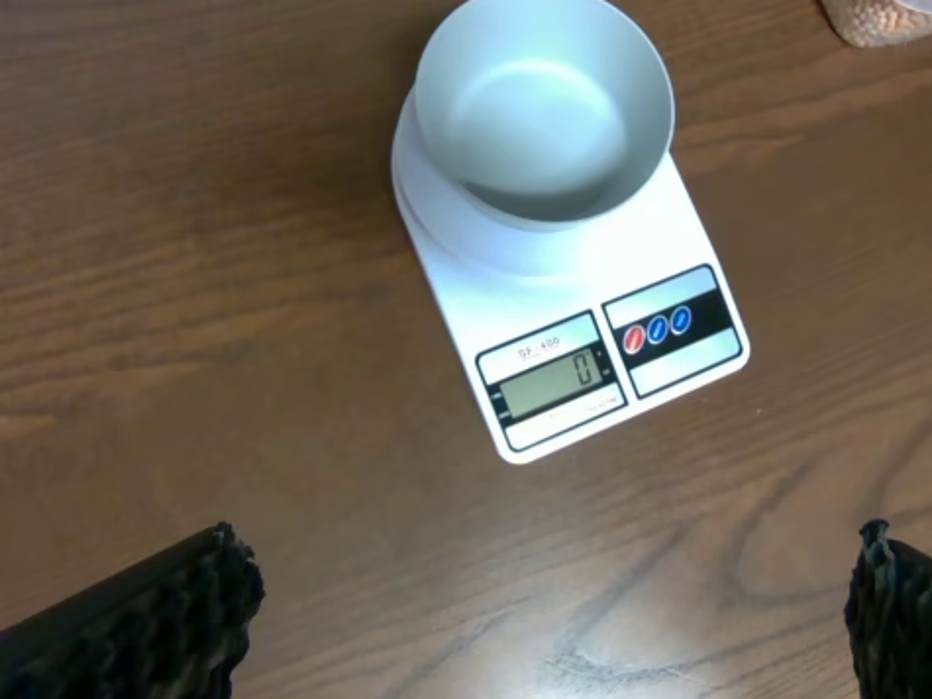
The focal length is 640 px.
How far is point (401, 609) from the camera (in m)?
0.325
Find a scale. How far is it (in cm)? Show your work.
Position in the image: (589, 315)
Edge pixels: (435, 293), (686, 192)
Apparent span = sqrt((686 - 435)^2 + (293 - 192)^2) = 271 px
Physical span: about 15.1 cm
Distance from the camera = focal length * physical span / apparent span = 640 * 15.1 / 271 = 35.7 cm
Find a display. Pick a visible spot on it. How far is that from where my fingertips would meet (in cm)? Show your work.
Where the fingertips would meet: at (553, 573), depth: about 9.5 cm
Display: at (568, 376), depth: about 33.8 cm
Forward = object depth - fingertip depth = 33.8 - 9.5 = 24.3 cm
Right of the fingertips: about 0.5 cm
Down from the fingertips: about -1.9 cm
Distance = sqrt(forward^2 + right^2 + down^2) = sqrt(24.3^2 + 0.5^2 + (-1.9)^2) = 24.4 cm
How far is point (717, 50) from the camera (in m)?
0.404
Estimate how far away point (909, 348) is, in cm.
39.1
